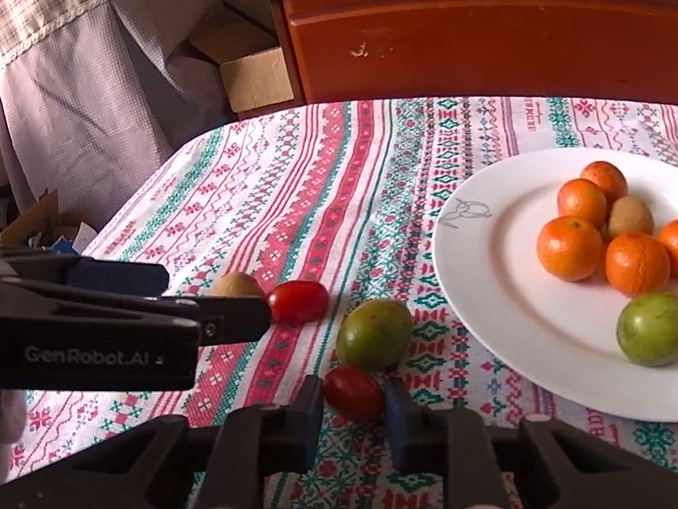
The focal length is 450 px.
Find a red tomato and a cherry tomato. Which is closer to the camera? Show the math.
Red tomato: at (352, 391), depth ≈ 13.8 cm
Cherry tomato: at (295, 301), depth ≈ 21.3 cm
Comparison: 13.8 < 21.3
Closer to the camera: red tomato
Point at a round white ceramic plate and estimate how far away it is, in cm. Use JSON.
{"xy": [550, 328], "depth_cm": 17.9}
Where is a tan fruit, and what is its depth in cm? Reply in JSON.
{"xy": [630, 214], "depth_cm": 19.5}
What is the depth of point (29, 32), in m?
0.39
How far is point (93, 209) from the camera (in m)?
0.55
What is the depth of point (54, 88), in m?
0.45
